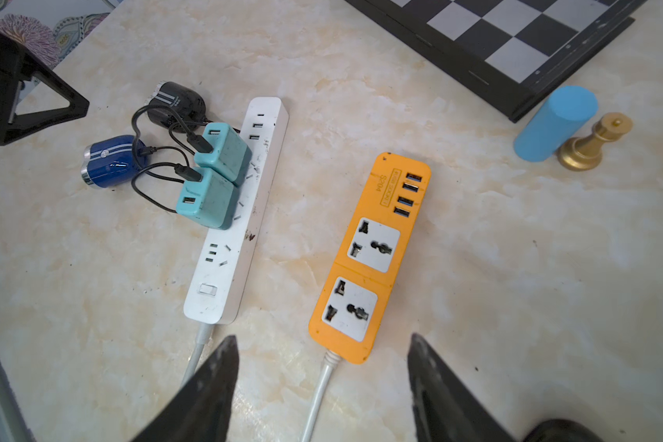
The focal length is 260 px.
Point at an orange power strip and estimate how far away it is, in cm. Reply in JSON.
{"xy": [361, 268], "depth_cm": 20.7}
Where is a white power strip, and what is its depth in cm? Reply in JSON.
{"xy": [236, 241], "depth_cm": 24.4}
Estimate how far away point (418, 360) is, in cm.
8.9
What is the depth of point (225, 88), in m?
0.35
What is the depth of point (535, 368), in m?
0.19
